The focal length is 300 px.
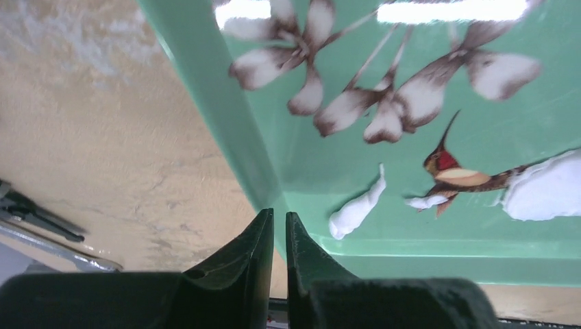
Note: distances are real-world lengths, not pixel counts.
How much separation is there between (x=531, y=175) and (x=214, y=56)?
0.147 m

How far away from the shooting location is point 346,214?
0.174 metres

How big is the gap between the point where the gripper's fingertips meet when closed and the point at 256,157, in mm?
32

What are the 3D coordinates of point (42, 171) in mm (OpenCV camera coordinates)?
(-154, 3, 177)

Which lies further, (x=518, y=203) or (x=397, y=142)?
(x=518, y=203)

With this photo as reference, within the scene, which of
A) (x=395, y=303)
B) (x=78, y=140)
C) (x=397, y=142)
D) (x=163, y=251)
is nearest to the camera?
(x=395, y=303)

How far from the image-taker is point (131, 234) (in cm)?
24.7

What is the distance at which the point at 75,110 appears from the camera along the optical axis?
131mm

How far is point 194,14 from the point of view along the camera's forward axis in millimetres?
89

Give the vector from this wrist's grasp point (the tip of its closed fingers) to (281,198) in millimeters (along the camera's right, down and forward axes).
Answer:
(0, -6, 22)

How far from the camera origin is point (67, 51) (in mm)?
107

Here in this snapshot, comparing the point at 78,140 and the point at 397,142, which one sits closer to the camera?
the point at 397,142

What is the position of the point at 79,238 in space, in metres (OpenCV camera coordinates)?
(-0.182, 0.061, 0.246)

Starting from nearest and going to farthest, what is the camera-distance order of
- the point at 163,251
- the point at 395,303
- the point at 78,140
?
the point at 395,303
the point at 78,140
the point at 163,251

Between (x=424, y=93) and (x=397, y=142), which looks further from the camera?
(x=397, y=142)

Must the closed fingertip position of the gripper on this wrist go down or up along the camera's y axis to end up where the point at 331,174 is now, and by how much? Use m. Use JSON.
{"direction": "up", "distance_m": 0.021}

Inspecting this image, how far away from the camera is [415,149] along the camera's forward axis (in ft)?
0.420

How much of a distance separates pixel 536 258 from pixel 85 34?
0.283 metres

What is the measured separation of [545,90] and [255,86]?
0.100m

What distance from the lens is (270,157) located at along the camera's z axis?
5.66 inches

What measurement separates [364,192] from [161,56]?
0.114m

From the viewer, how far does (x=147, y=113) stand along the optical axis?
13.0 centimetres

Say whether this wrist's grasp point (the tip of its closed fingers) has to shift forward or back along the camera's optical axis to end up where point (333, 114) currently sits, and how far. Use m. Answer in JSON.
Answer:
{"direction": "back", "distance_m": 0.031}

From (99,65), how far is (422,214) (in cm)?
17.5

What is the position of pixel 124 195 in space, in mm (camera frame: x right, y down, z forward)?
(-112, 18, 192)

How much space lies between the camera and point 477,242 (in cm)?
19.4

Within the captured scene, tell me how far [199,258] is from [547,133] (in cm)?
27.6
